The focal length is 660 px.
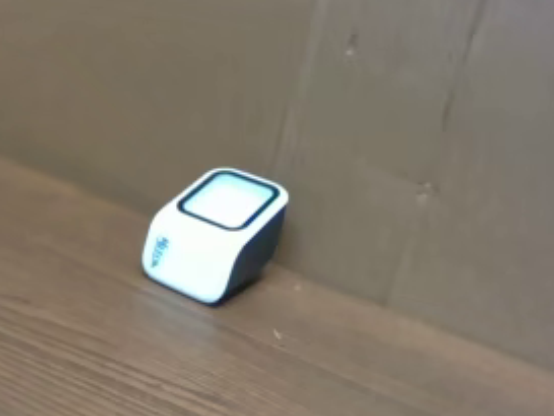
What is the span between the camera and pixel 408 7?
1.971ft

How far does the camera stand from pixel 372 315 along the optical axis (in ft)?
2.058

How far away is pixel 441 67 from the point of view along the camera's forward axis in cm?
59.9

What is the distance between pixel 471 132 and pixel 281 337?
239 mm

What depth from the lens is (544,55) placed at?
565mm

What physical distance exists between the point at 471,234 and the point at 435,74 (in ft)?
0.468

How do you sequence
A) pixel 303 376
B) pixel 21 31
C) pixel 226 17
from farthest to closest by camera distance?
1. pixel 21 31
2. pixel 226 17
3. pixel 303 376

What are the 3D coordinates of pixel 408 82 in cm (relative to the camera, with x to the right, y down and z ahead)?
(11.2, -10.9, 61.3)

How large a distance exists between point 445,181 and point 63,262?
0.349 m

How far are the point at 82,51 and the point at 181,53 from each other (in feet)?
0.482

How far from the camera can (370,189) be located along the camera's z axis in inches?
25.33

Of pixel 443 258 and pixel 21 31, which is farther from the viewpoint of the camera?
pixel 21 31

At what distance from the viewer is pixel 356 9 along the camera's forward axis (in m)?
0.620

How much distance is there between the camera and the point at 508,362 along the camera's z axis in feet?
1.968

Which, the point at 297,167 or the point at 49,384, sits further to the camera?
the point at 297,167

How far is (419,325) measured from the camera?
630 millimetres

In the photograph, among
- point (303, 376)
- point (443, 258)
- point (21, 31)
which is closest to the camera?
point (303, 376)

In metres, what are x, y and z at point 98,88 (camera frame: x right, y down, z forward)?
(-0.212, -0.142, 0.771)

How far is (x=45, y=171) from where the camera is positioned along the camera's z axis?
836 millimetres

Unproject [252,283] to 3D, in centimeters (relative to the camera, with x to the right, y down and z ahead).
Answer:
(-2.5, 7.3, 63.6)

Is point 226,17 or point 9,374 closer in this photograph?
point 9,374

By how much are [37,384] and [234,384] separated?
0.138 m

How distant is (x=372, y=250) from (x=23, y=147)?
48.8cm
